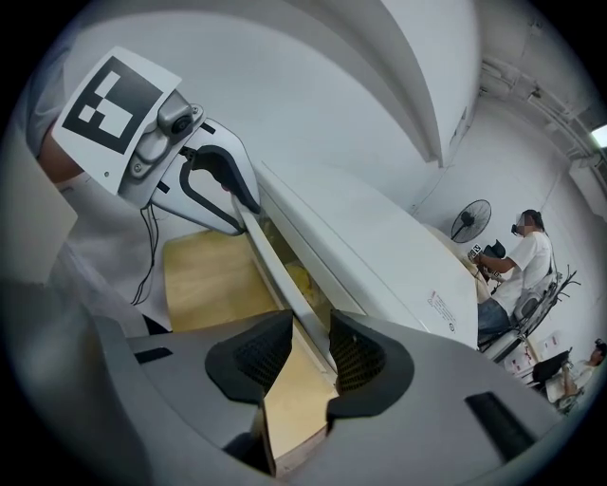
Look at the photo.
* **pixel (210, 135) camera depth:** 10.1 cm
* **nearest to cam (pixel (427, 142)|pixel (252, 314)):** Pixel (252, 314)
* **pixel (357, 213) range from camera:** 17.9 cm
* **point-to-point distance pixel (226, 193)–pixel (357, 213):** 39.9 cm
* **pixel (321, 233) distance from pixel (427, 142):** 177.9 cm
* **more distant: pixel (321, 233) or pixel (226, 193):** Pixel (226, 193)
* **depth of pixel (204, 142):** 10.0 cm
